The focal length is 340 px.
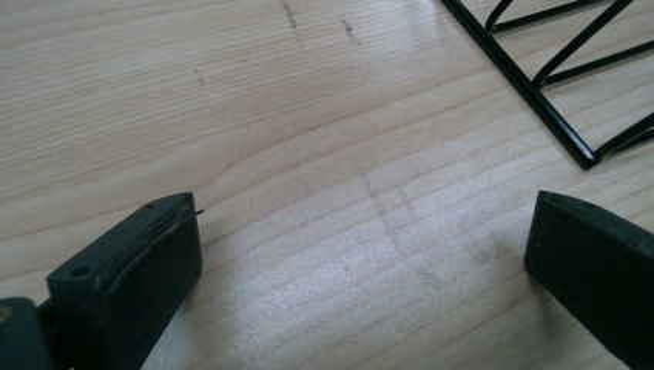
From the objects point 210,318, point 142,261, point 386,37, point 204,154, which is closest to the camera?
point 142,261

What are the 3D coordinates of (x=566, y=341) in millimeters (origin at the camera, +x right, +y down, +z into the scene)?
(66, 43, 91)

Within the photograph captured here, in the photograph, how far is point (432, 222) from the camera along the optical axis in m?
0.11

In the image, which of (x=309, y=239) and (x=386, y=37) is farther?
(x=386, y=37)

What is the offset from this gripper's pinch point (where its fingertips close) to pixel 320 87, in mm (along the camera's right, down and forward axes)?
(-12, -45, 16)

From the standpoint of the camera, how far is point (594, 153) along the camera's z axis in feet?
0.37

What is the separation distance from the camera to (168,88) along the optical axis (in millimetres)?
130

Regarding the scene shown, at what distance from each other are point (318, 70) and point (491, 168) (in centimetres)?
7.4

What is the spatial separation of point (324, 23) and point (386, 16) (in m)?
0.03

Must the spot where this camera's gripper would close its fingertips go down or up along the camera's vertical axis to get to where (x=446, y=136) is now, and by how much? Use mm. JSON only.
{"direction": "up", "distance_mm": 25}

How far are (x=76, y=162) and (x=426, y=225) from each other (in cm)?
12.3

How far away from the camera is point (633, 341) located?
61mm

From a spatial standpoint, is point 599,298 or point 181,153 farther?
point 181,153

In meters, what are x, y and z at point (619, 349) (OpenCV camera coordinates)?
(0.056, 0.031, 0.064)

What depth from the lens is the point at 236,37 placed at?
0.463ft

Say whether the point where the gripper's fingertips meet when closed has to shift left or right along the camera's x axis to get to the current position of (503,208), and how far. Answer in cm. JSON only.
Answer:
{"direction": "right", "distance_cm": 4.7}

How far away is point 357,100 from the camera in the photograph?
12.6cm

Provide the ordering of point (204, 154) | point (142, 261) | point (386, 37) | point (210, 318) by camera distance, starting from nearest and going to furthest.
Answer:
point (142, 261)
point (210, 318)
point (204, 154)
point (386, 37)

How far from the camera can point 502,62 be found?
13.1 cm

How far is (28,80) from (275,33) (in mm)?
100

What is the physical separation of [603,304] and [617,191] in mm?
62

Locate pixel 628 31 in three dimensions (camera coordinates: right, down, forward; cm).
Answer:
(12.5, -6.4, 13.9)

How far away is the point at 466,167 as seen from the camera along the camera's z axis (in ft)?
0.37

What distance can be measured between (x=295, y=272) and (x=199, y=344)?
3.3 cm

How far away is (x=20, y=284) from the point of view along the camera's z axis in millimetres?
101

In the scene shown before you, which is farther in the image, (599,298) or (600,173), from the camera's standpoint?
(600,173)

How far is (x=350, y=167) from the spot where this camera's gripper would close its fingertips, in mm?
14
